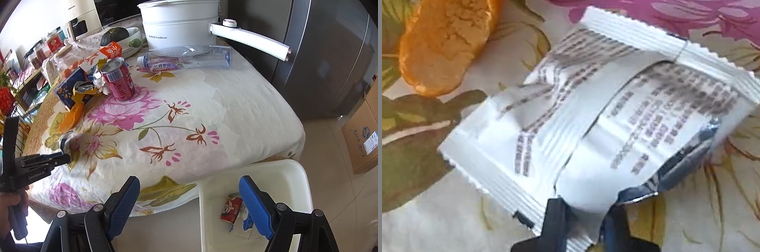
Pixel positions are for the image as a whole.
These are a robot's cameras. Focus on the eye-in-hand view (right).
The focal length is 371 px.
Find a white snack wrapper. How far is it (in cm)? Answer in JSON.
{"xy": [607, 116], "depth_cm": 11.5}
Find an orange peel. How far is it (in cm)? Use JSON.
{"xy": [456, 23], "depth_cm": 14.0}
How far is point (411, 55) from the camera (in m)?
0.123
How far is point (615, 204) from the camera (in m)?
0.112
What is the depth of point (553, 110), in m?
0.122
